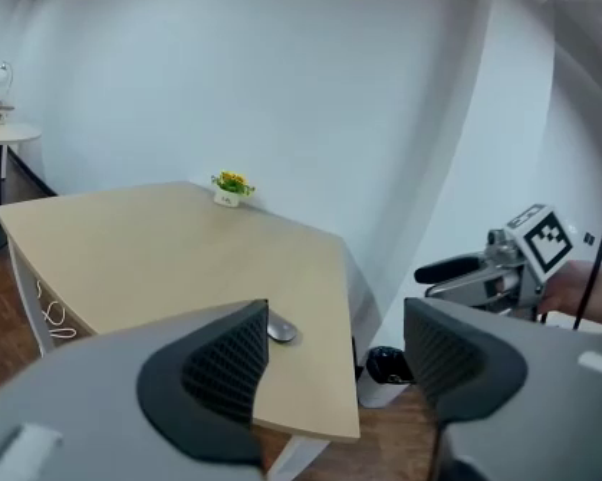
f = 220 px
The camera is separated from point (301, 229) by 114.2 cm.
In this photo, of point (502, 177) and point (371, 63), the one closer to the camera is point (502, 177).
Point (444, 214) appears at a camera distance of 86.5 cm.
